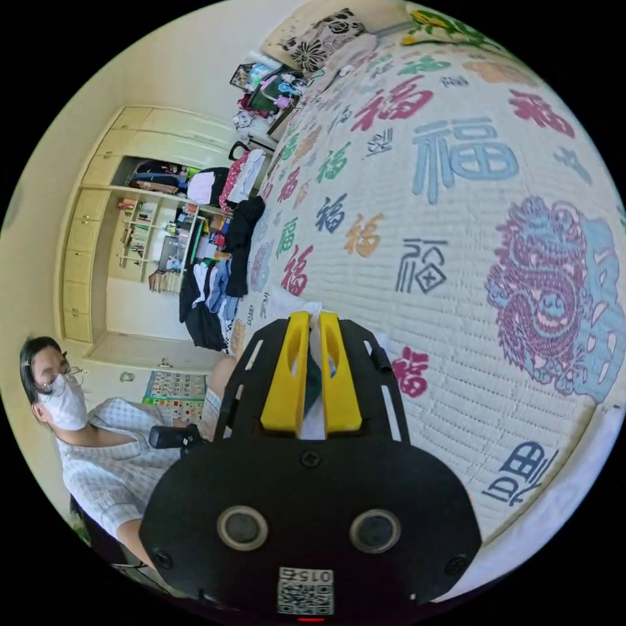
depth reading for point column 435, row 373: 5.9 inches
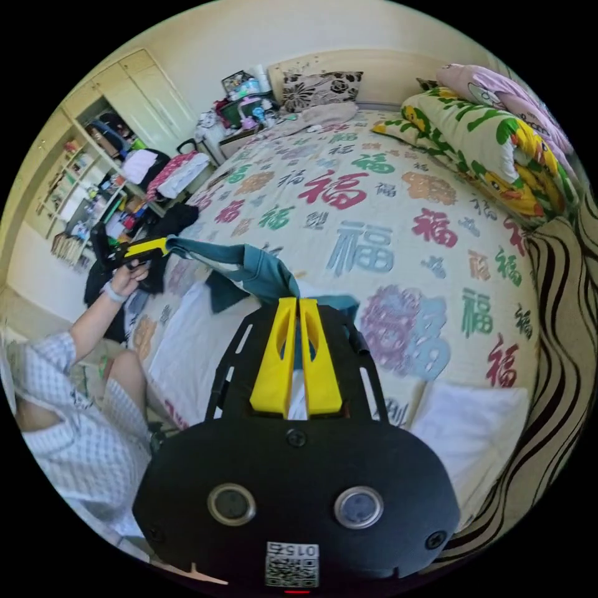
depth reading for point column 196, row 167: 41.4 inches
